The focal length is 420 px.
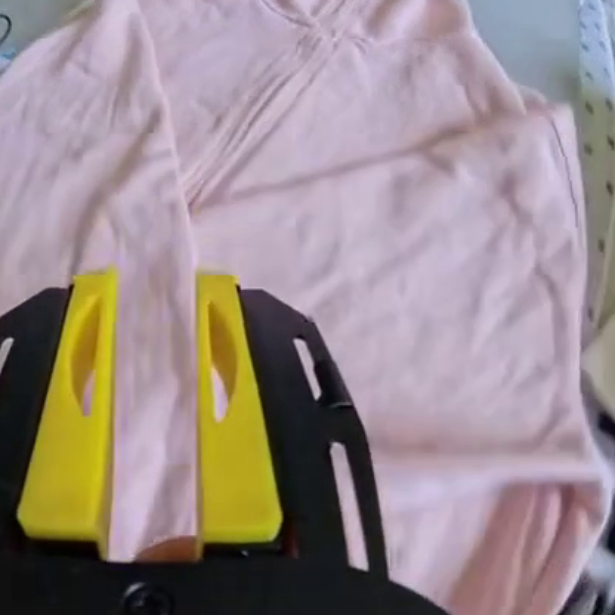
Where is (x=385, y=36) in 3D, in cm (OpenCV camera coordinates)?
(9.4, -25.8, 37.1)

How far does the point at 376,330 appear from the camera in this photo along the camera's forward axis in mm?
269

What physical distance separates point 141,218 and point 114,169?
66 mm

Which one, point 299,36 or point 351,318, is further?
point 299,36

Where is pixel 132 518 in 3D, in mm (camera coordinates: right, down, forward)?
(-83, 111, 188)

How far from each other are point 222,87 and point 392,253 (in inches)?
8.12

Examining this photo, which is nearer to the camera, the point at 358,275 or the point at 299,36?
the point at 358,275

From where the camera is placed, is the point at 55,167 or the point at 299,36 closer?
the point at 55,167

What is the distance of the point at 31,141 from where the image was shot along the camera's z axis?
29.4cm

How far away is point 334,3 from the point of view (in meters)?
0.387

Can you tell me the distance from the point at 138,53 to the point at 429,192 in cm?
29.9

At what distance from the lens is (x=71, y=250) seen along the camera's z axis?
242mm

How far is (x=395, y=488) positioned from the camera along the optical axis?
9.28 inches

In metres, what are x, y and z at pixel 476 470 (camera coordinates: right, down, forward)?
(0.107, 0.095, 0.243)

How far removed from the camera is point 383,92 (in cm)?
34.5

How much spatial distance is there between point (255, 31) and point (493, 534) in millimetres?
461

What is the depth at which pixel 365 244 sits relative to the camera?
28.8 centimetres

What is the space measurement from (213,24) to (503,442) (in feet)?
1.467

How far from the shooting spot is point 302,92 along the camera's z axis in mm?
334

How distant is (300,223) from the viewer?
0.288m

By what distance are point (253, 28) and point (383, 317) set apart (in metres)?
0.315
